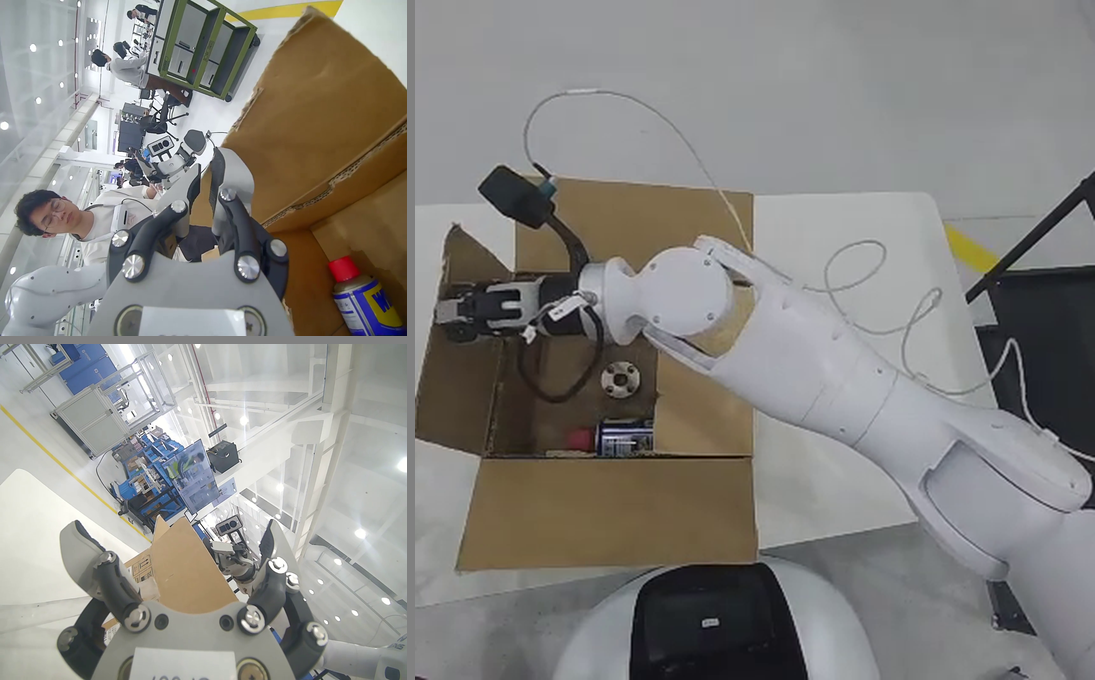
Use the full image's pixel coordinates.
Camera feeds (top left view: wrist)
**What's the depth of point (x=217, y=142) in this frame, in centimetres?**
180.4 cm.

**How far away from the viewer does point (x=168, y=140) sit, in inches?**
16.0 in.

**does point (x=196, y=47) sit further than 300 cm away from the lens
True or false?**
False.

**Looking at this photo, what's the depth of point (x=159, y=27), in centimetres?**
136.7 cm.

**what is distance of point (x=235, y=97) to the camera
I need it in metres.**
1.558 m.

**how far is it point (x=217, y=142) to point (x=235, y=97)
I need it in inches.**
20.6 in.

